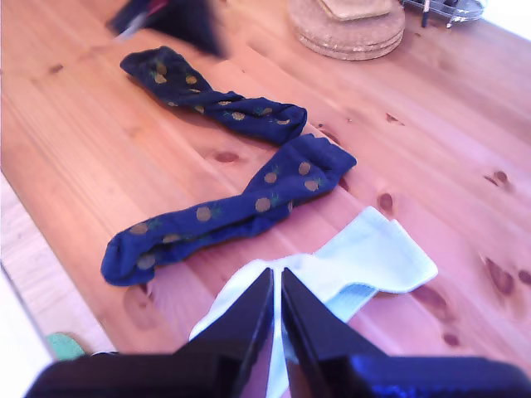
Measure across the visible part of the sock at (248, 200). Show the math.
True size ≈ 27.5 cm
Edge pixels: (105, 278), (343, 150)
Size in pixels = sqrt((343 - 105)^2 + (278 - 150)^2) = 270 px
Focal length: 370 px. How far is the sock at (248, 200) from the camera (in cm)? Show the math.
Depth = focal length * true size / size in pixels = 370 * 27.5 / 270 = 37.7 cm
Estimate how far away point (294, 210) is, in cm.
40.2
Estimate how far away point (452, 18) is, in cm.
61.9
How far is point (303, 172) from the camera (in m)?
0.408
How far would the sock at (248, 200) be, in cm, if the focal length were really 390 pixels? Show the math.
Depth = focal length * true size / size in pixels = 390 * 27.5 / 270 = 39.7 cm
